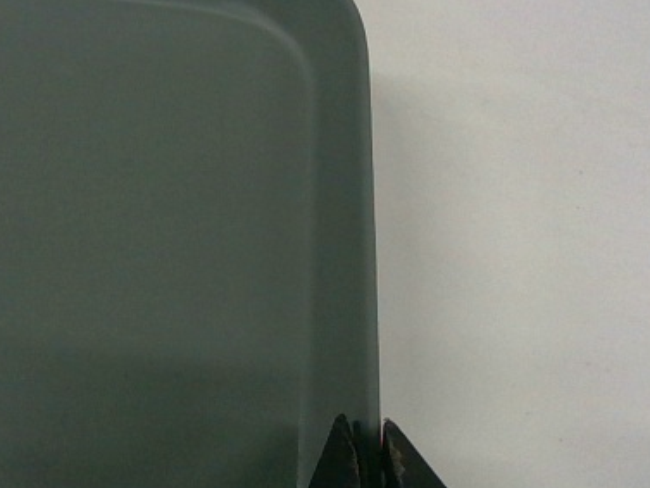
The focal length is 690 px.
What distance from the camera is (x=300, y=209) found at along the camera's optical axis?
14.4 cm

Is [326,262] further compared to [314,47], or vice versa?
[314,47]

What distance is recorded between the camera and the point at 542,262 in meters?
0.167

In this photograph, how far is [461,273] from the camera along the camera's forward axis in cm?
16.0

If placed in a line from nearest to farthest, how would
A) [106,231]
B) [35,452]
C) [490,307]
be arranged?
[35,452] < [106,231] < [490,307]

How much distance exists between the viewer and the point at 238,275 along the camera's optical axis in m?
0.129

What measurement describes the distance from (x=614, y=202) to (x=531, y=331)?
51mm

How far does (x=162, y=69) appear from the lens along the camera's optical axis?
15.4 centimetres

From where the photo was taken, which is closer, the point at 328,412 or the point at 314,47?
the point at 328,412

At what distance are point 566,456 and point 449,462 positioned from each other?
2.7cm

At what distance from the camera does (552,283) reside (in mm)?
164

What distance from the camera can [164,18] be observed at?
163 mm

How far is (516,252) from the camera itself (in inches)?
6.62

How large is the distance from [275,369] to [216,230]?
31mm

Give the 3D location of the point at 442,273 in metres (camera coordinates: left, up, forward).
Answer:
(-0.027, -0.007, 0.158)

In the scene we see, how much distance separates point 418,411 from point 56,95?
100mm

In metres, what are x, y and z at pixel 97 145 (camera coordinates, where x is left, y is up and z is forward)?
(0.047, 0.020, 0.140)

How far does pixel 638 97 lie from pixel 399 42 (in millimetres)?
73

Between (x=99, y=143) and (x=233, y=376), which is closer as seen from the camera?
(x=233, y=376)

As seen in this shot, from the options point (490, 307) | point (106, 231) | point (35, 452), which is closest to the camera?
point (35, 452)

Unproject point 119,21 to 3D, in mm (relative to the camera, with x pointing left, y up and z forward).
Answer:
(47, 51, 159)

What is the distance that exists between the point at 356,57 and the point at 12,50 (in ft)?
0.246

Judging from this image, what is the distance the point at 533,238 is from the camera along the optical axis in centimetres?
17.2
